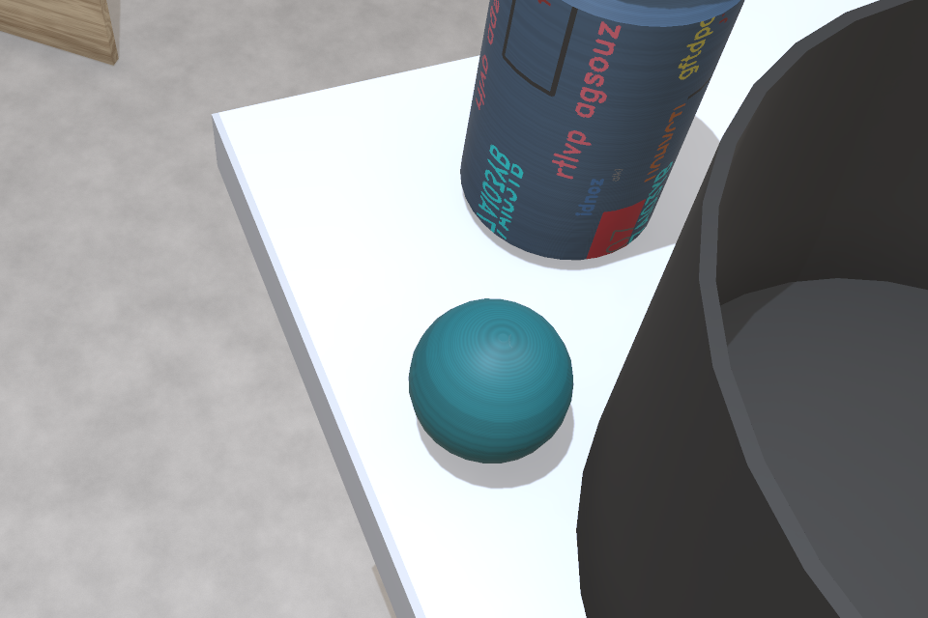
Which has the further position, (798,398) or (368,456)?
(798,398)

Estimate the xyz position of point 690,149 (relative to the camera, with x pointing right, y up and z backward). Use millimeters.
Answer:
(77, 55, -355)

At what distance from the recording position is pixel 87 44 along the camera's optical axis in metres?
1.310

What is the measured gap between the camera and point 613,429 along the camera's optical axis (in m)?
0.242

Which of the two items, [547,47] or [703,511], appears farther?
[547,47]

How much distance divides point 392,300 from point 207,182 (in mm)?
993

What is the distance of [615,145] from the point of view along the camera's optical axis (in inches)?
10.73

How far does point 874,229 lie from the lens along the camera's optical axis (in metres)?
0.306

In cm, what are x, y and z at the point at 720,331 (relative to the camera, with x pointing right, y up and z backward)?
(4.3, -0.4, -17.3)

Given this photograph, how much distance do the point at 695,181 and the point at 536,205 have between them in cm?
7.7

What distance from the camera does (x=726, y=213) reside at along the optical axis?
255 mm

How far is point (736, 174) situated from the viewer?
23.3cm

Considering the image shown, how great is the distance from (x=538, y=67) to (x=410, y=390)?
8.8 cm

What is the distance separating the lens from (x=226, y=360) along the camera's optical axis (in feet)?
3.661

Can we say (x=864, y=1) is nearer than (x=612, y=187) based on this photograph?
No

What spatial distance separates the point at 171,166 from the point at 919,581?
1114 millimetres

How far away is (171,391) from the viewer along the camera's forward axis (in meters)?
1.088
